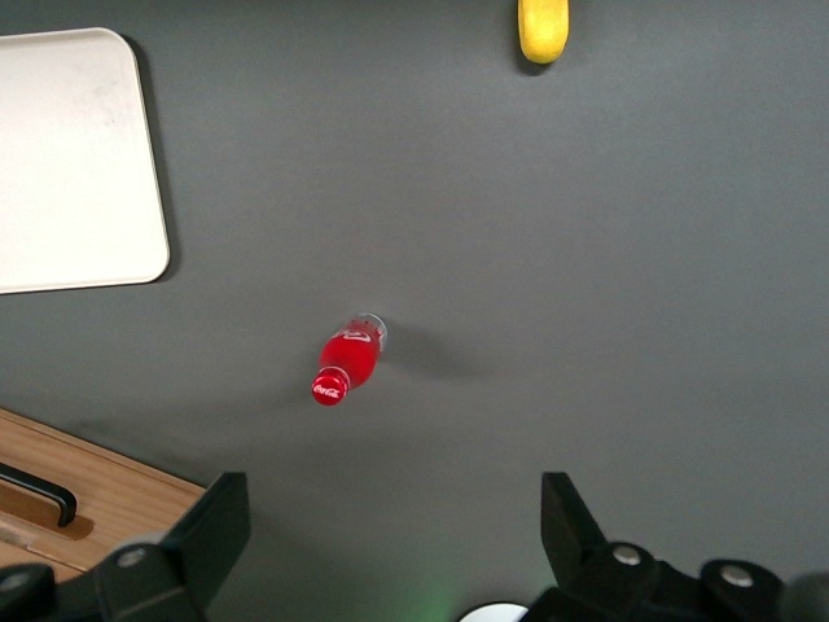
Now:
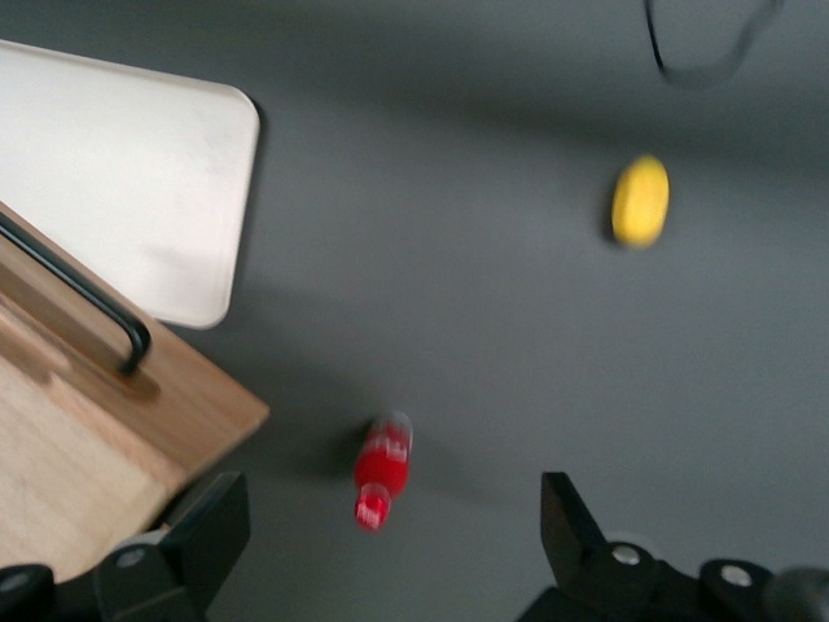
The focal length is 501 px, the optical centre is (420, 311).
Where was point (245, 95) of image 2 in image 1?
[116, 33]
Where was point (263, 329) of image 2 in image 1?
[210, 267]
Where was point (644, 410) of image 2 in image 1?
[614, 238]
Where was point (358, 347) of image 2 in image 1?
[306, 258]
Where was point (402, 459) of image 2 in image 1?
[363, 342]
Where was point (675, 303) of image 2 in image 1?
[616, 116]
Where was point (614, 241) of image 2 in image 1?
[532, 68]
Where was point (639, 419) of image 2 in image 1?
[611, 249]
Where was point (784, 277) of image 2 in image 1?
[728, 51]
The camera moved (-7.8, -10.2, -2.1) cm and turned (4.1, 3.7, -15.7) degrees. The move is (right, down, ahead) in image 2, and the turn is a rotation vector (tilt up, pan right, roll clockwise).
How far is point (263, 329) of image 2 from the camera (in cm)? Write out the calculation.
Match in image 1: (210, 267)
Lens distortion: small
Corrected for the turn = (210, 267) rotated by (-4.1, -3.7, 15.7) degrees = (189, 241)
Shift in y = 241 - 329 = -88 px
Pixels from centre = 241 - 311 = -70 px
Depth = (focal length * move down - pixels from centre * move ahead) / shift = (501 * (-10.2) - (-70) * (-2.1)) / (-88) = (-5110.2 - 147) / (-88) = -5257.2 / (-88) = 59.7 cm
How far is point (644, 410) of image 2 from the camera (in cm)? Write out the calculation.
Match in image 1: (614, 238)
Lens distortion: small
Corrected for the turn = (614, 238) rotated by (-4.1, -3.7, 15.7) degrees = (585, 324)
Shift in y = 324 - 410 = -86 px
Pixels from centre = 324 - 311 = 13 px
Depth = (focal length * move down - pixels from centre * move ahead) / shift = (501 * (-10.2) - 13 * (-2.1)) / (-86) = (-5110.2 - (-27.3)) / (-86) = -5082.9 / (-86) = 59.1 cm
